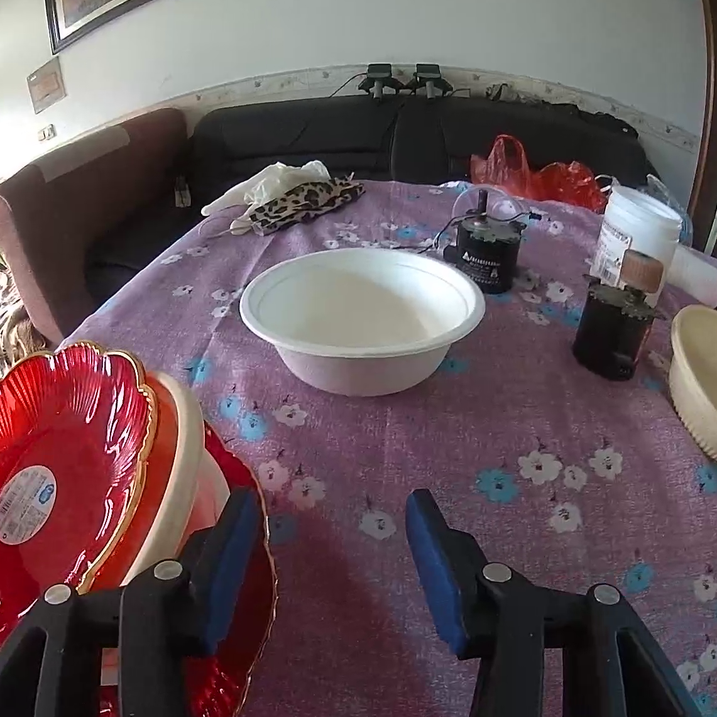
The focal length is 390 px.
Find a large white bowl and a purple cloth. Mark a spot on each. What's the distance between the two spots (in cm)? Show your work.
Large white bowl: at (361, 315), depth ≈ 28.4 cm
Purple cloth: at (386, 465), depth ≈ 20.8 cm
Difference in the image plane ≈ 9.9 cm
Depth difference = 28.4 - 20.8 = 7.6 cm
Total distance = sqrt(difference in the image plane^2 + depth difference^2) = sqrt(9.9^2 + 7.6^2) = 12.5 cm
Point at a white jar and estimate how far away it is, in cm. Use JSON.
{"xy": [637, 233], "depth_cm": 24.1}
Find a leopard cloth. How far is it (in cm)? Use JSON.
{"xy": [304, 202], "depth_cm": 44.6}
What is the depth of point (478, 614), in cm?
6.5
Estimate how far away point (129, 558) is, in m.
0.089
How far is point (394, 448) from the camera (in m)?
0.215
